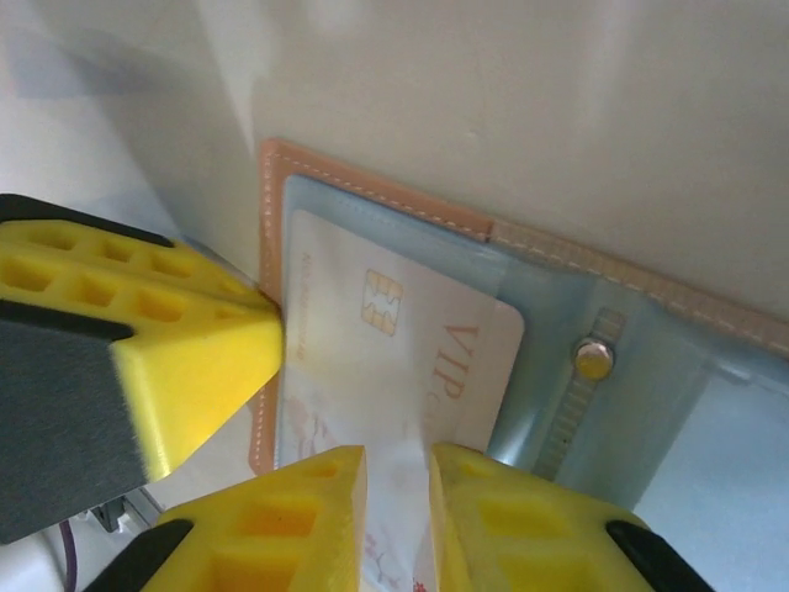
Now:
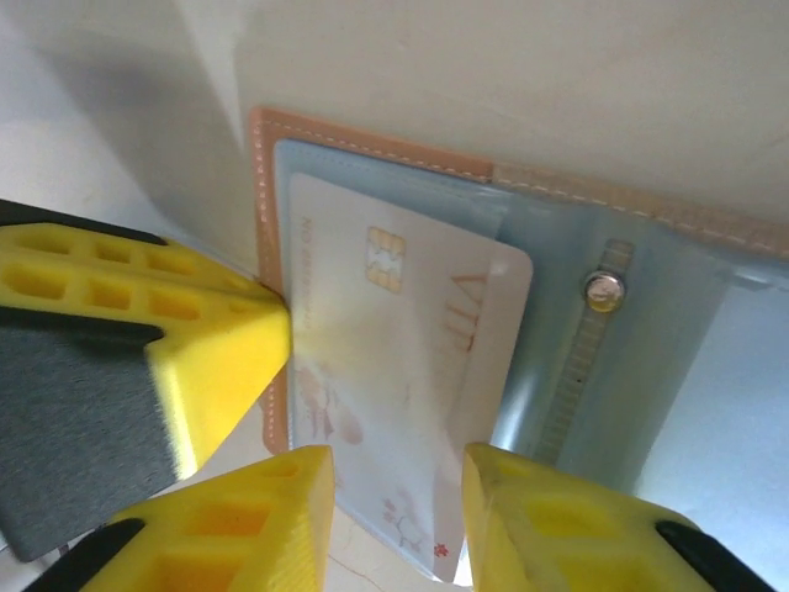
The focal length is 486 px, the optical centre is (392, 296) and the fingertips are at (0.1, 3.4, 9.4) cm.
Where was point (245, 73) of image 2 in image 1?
[262, 109]
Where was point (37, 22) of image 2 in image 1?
[70, 23]
